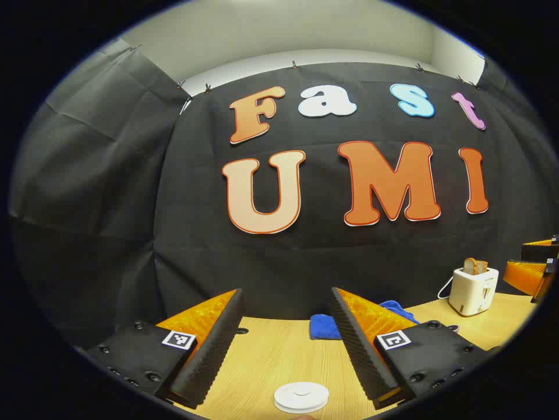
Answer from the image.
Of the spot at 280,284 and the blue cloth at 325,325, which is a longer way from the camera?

the spot at 280,284

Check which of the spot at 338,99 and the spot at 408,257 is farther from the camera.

the spot at 338,99

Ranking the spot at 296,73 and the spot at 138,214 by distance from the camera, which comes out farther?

the spot at 296,73

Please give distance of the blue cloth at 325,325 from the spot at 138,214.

around 31.2in

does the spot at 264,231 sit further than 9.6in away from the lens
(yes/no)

yes

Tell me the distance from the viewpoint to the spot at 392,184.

around 20.3in

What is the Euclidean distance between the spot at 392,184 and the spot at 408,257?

around 11.1in

